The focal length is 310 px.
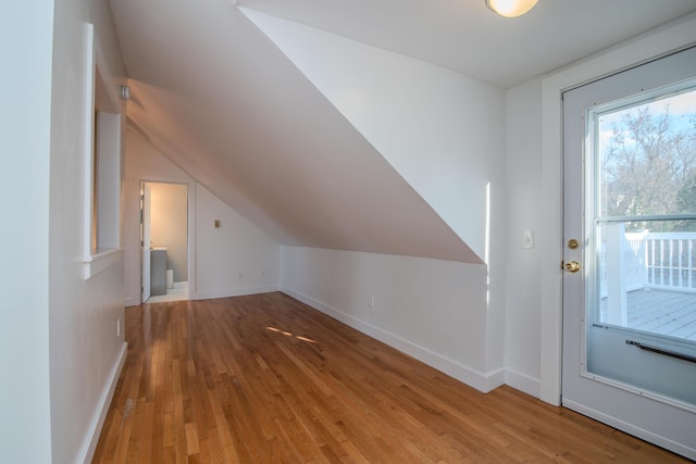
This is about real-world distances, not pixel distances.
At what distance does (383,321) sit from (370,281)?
1.51 feet

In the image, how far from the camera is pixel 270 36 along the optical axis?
163 centimetres

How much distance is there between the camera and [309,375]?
252 cm

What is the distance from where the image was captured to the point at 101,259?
5.85 feet

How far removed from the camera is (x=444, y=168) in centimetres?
214

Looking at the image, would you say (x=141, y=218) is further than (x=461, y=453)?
Yes

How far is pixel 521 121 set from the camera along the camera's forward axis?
2365mm

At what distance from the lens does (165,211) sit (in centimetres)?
686

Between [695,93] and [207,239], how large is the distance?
18.7 feet

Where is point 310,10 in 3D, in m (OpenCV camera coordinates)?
(-0.19, -1.12, 1.58)

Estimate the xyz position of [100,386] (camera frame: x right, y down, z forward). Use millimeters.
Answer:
(-1490, 930, 1882)

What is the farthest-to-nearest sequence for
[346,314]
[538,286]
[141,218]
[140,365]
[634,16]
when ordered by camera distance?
1. [141,218]
2. [346,314]
3. [140,365]
4. [538,286]
5. [634,16]

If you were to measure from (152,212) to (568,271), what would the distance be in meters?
7.39

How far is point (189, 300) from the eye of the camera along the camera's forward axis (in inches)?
203

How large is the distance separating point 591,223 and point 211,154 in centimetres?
369

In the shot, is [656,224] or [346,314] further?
[346,314]

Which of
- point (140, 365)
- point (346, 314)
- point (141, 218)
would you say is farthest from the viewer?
point (141, 218)

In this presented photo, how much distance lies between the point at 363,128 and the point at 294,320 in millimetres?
2965

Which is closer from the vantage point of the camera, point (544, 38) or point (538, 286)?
point (544, 38)

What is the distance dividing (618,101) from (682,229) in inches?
32.1

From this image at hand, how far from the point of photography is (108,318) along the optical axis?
7.02 ft

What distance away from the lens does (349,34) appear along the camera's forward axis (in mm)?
1769

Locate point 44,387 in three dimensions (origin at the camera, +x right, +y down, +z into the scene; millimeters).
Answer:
(-1024, 524, 1053)
